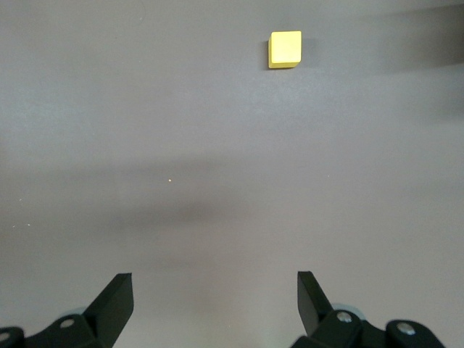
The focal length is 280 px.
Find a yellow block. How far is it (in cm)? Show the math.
Pixel: (284, 43)
Edge pixels: (284, 32), (284, 67)
Span in pixels = 67 - 32 = 35 px
Real span: about 5.6 cm
Depth = focal length * real span / span in pixels = 280 * 5.6 / 35 = 44.8 cm
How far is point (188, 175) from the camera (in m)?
0.553
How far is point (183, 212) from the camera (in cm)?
56.7
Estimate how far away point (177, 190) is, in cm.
55.9
